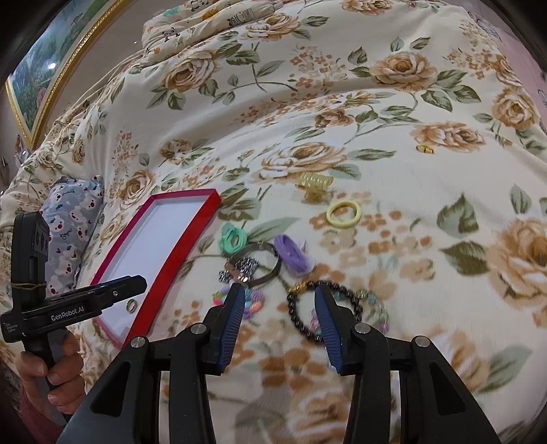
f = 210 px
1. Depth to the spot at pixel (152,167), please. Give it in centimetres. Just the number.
54.8
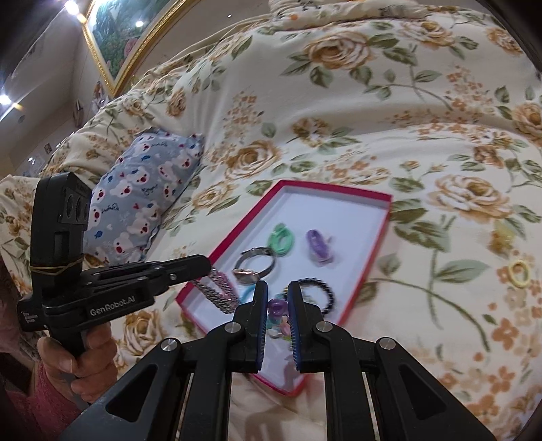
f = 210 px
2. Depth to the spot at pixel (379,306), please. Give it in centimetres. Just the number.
19.4
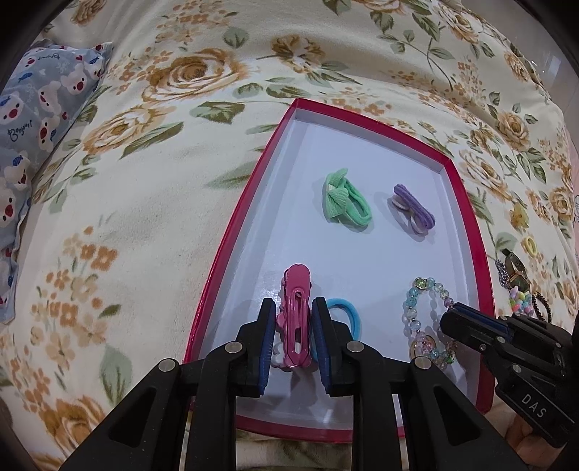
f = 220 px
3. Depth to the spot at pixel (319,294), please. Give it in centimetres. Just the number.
13.9
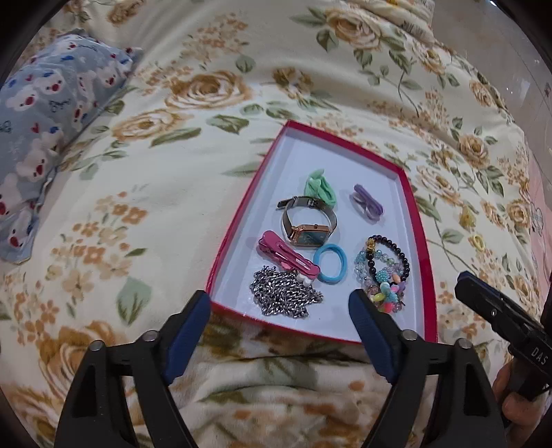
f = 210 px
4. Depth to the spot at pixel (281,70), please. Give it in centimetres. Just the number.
37.3
